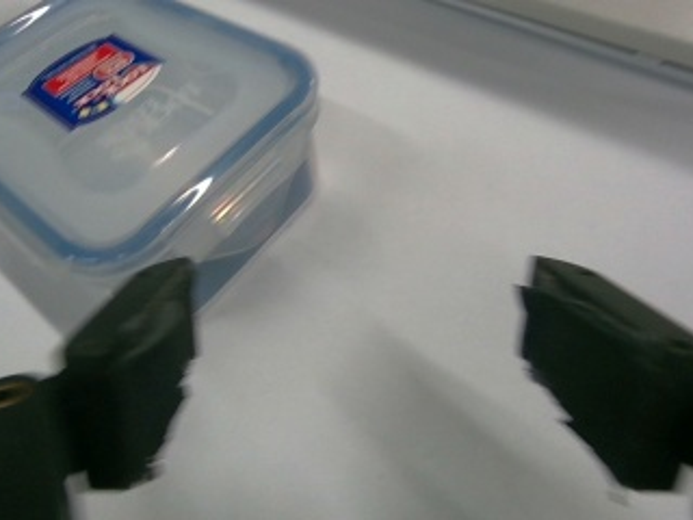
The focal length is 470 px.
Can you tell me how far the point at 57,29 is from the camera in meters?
0.157

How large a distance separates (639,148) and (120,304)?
184mm

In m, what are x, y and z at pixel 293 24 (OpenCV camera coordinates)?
(-0.027, -0.119, 0.235)

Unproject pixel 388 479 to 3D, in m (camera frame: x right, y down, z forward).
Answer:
(0.011, 0.060, 0.128)

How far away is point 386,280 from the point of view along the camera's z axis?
159 mm

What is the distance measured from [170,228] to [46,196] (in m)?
0.037

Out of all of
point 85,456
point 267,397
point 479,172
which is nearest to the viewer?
point 85,456

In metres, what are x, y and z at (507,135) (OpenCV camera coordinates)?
(0.063, -0.049, 0.187)

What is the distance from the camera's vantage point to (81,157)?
0.125 m

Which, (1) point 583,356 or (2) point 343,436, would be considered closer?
(1) point 583,356

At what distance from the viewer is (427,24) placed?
22.6 centimetres

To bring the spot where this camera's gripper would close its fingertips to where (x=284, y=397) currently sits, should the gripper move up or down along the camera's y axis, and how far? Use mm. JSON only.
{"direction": "down", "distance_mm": 33}

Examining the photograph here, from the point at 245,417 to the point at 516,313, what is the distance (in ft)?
0.292

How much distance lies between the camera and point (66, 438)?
62 millimetres

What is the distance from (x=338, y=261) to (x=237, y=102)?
6.2 cm

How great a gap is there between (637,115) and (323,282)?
0.452 feet

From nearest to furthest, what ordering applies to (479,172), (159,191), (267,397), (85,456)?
(85,456) → (159,191) → (267,397) → (479,172)

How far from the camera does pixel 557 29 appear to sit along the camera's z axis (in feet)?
0.679

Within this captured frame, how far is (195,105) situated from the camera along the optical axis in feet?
0.433

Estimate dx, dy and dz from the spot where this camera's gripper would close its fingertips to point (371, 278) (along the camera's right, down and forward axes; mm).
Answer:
(6, -2, 47)

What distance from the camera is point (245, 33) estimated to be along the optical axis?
0.148 m

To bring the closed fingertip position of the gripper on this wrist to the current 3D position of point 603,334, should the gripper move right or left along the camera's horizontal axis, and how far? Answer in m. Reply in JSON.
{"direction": "right", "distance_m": 0.037}

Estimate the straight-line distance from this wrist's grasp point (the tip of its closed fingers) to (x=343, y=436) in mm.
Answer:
47

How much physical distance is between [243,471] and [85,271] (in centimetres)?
7.0

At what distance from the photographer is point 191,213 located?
11.6cm

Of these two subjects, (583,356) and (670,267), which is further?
(670,267)
